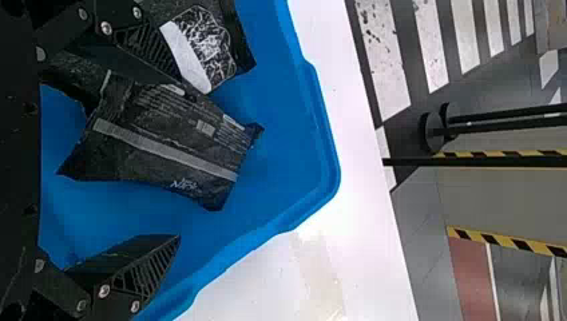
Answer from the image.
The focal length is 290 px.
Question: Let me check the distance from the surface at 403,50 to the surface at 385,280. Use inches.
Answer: Roughly 75.3 in.

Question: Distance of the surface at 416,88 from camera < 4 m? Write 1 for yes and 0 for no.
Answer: 1

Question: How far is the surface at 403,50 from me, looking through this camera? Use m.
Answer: The depth is 1.976 m.

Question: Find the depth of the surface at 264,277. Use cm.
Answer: About 30.3 cm from the camera.

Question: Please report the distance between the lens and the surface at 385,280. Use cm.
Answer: The depth is 44.9 cm.

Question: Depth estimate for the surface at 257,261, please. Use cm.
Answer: I'd estimate 29.8 cm.

